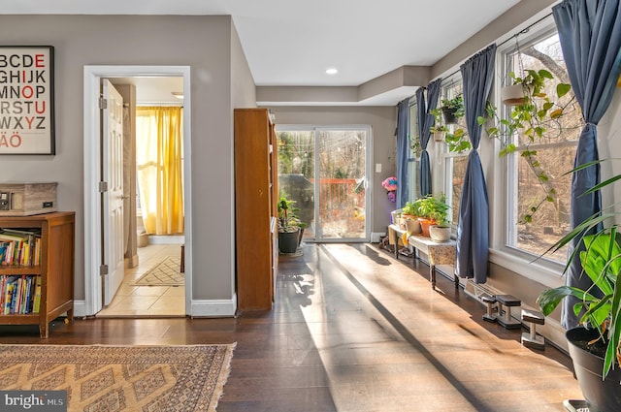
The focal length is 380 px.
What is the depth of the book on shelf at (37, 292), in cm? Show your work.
Edge pixels: (39, 276), (36, 313)
Actual size ≈ 26.8 cm
Size in the image = √((39 − 36)² + (313 − 276)²) = 37 px
Depth = focal length × actual size / size in the image = 380 × 26.8 / 37 = 275.2 cm
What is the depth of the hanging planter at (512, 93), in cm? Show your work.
Edge pixels: (501, 94), (525, 94)
Actual size ≈ 17.9 cm
Size in the image = 525 − 501 = 24 px
Depth = focal length × actual size / size in the image = 380 × 17.9 / 24 = 283.4 cm
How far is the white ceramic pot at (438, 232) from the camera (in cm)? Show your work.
Edge pixels: (429, 233), (450, 233)
Actual size ≈ 22.7 cm
Size in the image = 450 − 429 = 21 px
Depth = focal length × actual size / size in the image = 380 × 22.7 / 21 = 410.8 cm
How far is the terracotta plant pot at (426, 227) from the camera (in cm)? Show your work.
Edge pixels: (428, 218), (428, 237)
Actual size ≈ 22.3 cm
Size in the image = 237 − 218 = 19 px
Depth = focal length × actual size / size in the image = 380 × 22.3 / 19 = 446.0 cm
